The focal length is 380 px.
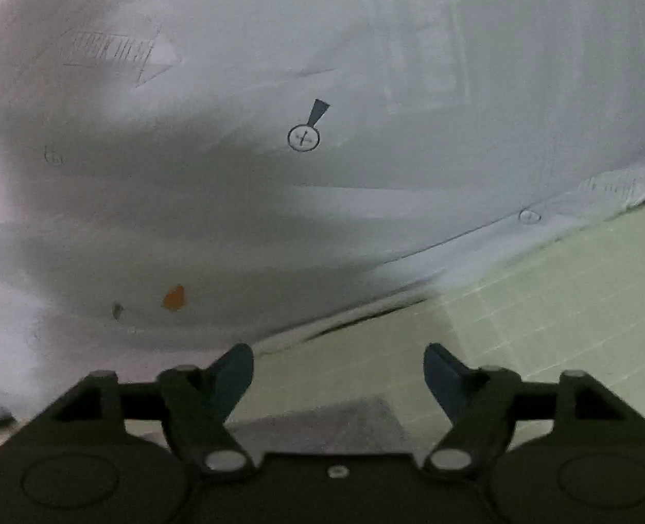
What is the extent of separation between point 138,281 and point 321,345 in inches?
9.44

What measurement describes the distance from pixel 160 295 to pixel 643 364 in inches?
20.41

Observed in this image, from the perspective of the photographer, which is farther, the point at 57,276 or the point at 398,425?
the point at 57,276

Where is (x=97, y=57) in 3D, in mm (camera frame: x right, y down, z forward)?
(-224, -197, 291)

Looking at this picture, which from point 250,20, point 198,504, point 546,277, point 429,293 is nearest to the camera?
point 198,504

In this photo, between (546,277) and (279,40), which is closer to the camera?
(279,40)

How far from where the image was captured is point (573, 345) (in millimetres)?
279

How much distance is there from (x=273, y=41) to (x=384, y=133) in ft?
0.425

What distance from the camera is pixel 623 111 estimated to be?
31.9 cm

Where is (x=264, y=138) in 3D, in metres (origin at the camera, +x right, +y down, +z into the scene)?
(-0.054, -0.112, 0.335)

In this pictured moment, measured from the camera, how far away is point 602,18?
259mm

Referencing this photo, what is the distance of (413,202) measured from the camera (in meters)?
0.380

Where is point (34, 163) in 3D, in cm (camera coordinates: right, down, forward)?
(-34.4, -11.2, 35.2)

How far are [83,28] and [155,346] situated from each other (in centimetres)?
41.6

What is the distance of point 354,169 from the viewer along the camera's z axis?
13.96 inches

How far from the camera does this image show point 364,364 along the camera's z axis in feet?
1.272

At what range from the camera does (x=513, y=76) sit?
30.0cm

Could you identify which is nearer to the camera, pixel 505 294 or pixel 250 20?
pixel 250 20

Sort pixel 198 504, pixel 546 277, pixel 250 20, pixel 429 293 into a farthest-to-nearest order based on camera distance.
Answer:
pixel 429 293, pixel 546 277, pixel 250 20, pixel 198 504

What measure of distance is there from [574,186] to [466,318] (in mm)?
214

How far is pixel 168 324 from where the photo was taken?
48.4cm

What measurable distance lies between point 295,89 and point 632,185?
0.430 m

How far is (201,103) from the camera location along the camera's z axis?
318 mm
